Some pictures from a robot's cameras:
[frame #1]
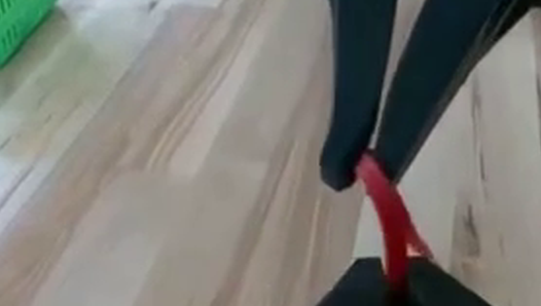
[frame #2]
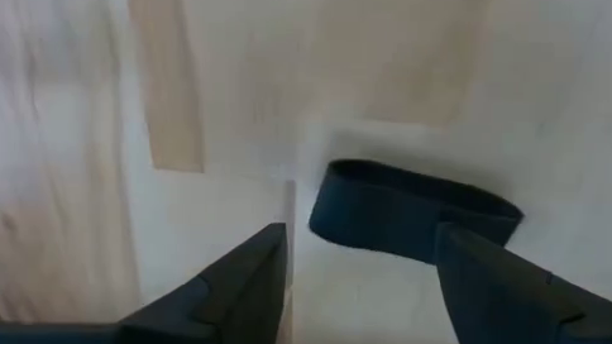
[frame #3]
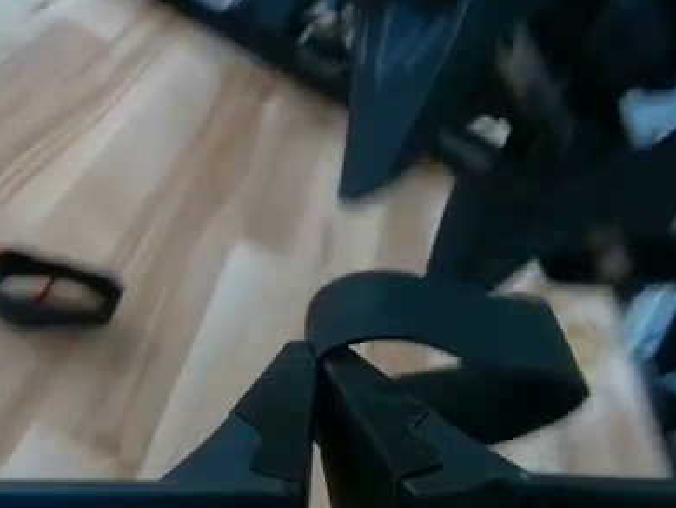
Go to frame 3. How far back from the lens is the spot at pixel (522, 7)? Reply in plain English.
Somewhere near 0.139 m.
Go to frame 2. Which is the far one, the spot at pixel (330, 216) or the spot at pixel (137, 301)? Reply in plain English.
The spot at pixel (137, 301) is further away.
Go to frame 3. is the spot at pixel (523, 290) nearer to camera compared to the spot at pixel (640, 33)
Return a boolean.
false
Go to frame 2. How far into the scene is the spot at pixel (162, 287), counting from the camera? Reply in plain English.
It's about 0.157 m away.
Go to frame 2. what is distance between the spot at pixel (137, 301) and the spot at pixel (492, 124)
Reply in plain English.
Best guess: 0.143 m.
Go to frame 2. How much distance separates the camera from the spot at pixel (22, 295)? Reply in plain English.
Depth: 0.168 m.
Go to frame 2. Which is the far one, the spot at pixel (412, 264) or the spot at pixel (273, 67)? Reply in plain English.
The spot at pixel (412, 264) is the farther one.
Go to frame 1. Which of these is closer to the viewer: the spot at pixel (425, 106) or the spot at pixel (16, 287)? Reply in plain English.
It looks like the spot at pixel (425, 106) is nearer.
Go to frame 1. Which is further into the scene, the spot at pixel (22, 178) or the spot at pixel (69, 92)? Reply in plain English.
The spot at pixel (69, 92), it's more distant.
